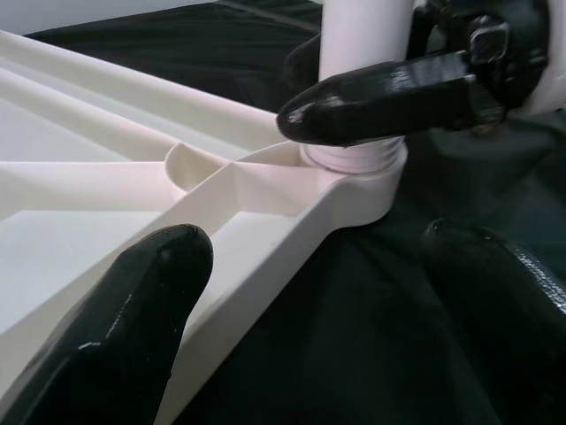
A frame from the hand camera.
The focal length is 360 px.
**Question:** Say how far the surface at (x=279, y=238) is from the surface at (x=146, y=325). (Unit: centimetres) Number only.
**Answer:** 5.1

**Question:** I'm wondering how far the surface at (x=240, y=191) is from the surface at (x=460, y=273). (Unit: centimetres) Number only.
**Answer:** 9.7

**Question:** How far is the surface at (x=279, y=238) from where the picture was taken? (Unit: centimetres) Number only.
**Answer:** 11.0

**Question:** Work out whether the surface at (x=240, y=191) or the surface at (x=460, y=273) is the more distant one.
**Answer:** surface at (x=240, y=191)

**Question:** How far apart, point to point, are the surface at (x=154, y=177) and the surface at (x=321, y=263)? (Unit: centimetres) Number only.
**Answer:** 8.2

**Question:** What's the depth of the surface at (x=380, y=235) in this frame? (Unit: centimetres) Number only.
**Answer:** 17.1

